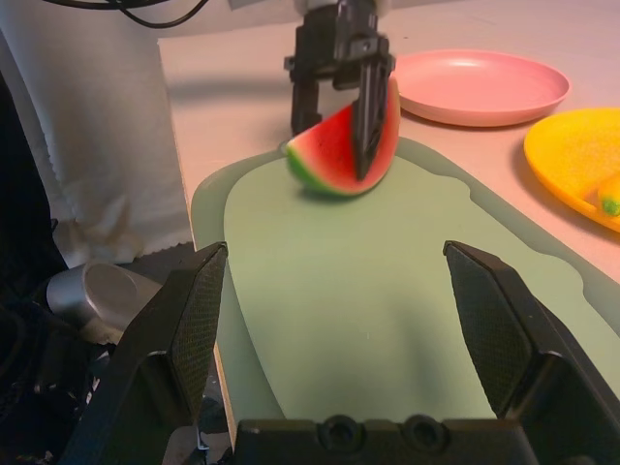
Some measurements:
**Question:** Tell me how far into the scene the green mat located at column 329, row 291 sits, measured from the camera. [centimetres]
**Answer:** I'd say 21.4 cm.

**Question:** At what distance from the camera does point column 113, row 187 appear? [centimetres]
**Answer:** Its depth is about 101.6 cm.

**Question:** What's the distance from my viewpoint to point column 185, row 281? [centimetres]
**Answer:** 9.9 cm from the camera.

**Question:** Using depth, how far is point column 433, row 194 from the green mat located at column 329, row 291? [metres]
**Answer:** Around 0.117 m.

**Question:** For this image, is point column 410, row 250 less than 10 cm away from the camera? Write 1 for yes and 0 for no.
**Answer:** 0

